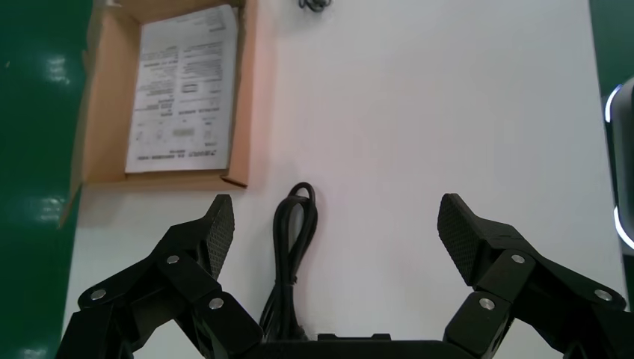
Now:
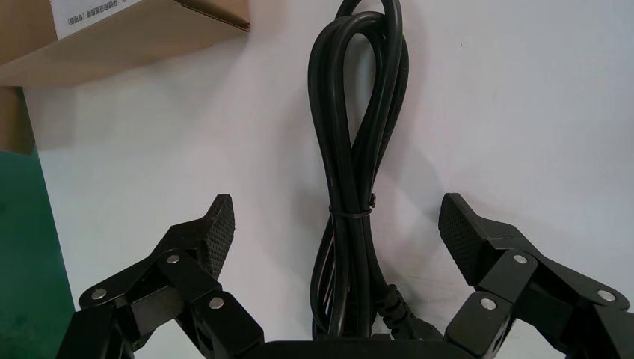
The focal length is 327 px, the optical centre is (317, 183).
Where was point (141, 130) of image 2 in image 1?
[167, 225]
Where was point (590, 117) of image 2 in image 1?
[383, 249]
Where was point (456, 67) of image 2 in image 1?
[336, 221]
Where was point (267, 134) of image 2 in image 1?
[245, 238]
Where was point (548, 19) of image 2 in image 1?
[369, 209]
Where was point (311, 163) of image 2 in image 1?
[266, 256]
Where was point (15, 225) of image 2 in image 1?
[26, 280]
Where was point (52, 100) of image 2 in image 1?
[105, 197]
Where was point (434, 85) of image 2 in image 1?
[327, 227]
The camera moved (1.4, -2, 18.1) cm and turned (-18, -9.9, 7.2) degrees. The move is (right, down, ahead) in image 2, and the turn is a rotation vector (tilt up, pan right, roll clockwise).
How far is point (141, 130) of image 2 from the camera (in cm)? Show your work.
Same point in image 1: (167, 225)
Lens distortion: small
Corrected for the turn = (167, 225) rotated by (18, 9.9, -7.2) degrees = (231, 136)
Disparity in x = 231 - 141 = 90 px
Pixels from centre = 231 - 317 = -86 px
Depth = (focal length * move right - pixels from centre * move ahead) / disparity = (327 * 1.4 - (-86) * 18.1) / 90 = (457.8 - (-1556.6)) / 90 = 2014.4 / 90 = 22.4 cm
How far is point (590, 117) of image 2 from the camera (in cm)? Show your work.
Same point in image 1: (383, 249)
Lens distortion: small
Corrected for the turn = (383, 249) rotated by (18, 9.9, -7.2) degrees = (446, 133)
Disparity in x = 446 - 590 = -144 px
Pixels from centre = 446 - 317 = 129 px
Depth = (focal length * move right - pixels from centre * move ahead) / disparity = (327 * 1.4 - 129 * 18.1) / (-144) = (457.8 - 2334.9) / (-144) = -1877.1 / (-144) = 13.0 cm
